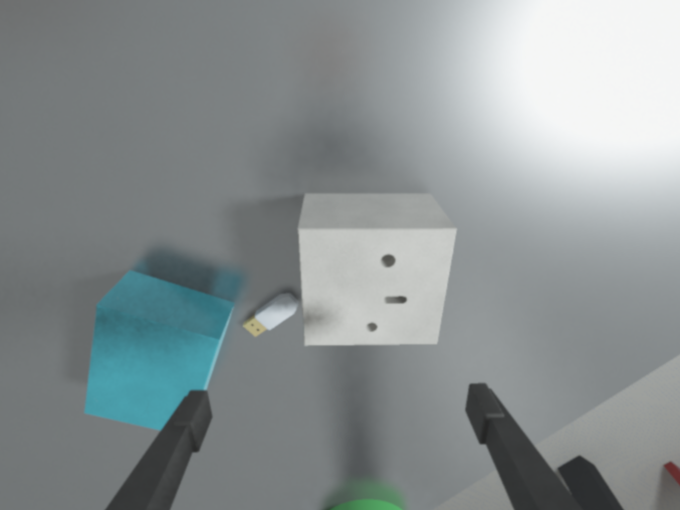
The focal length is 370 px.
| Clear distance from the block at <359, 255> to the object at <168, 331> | 0.05 metres |
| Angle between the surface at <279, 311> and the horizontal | 0 deg |
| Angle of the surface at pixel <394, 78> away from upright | 90 deg |
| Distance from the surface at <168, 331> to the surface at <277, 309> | 0.07 metres |
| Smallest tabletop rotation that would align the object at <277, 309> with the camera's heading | 54 deg |
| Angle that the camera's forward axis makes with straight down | 27 deg |
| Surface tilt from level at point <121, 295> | 90 deg |
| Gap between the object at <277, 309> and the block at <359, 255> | 0.01 metres |
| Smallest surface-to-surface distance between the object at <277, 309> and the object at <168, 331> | 0.01 metres |
